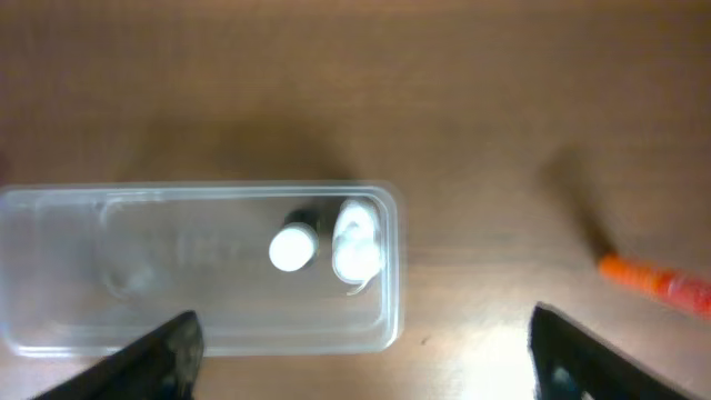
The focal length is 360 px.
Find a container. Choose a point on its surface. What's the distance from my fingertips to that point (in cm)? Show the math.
Where the fingertips would meet: at (351, 331), depth ≈ 9.5 cm
Container: at (131, 253), depth ≈ 38.4 cm
Forward = object depth − fingertip depth = 38.4 − 9.5 = 28.9 cm
Right of the fingertips ≈ -23.7 cm
Down from the fingertips ≈ 2.4 cm
Total distance = √(forward² + right² + down²) = √(28.9² + (-23.7)² + 2.4²) = 37.5 cm
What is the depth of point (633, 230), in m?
0.38
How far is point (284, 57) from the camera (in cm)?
37.1
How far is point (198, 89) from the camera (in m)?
0.37
